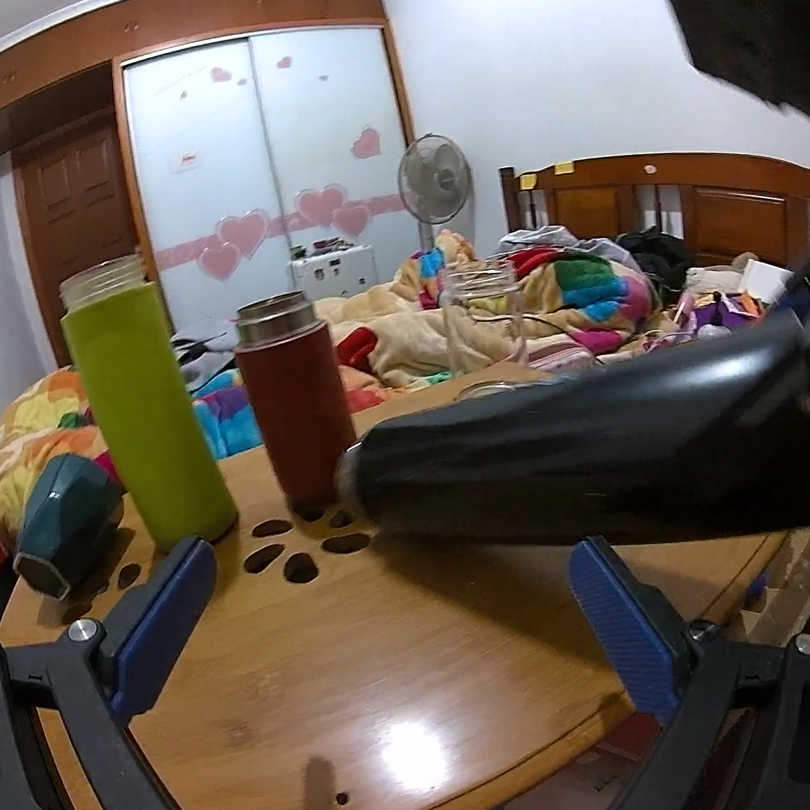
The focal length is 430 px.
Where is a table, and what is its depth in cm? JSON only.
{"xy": [358, 700], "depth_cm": 13.9}
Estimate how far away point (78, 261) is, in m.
2.043
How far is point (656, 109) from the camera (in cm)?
84.3
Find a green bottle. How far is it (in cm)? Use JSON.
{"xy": [142, 400], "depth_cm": 20.9}
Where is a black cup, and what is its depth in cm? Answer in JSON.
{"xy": [589, 449], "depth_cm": 12.5}
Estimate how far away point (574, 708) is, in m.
0.116
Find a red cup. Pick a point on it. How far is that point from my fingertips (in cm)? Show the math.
Where the fingertips would meet: pixel (391, 530), depth ≈ 13.1 cm
Red cup: pixel (296, 393), depth ≈ 23.9 cm
Ahead = object depth - fingertip depth = 23.9 - 13.1 = 10.8 cm
Right of the fingertips ≈ -5.4 cm
Down from the fingertips ≈ -4.9 cm
Straight-line distance = sqrt(ahead^2 + right^2 + down^2) = sqrt(10.8^2 + (-5.4)^2 + (-4.9)^2) = 13.0 cm
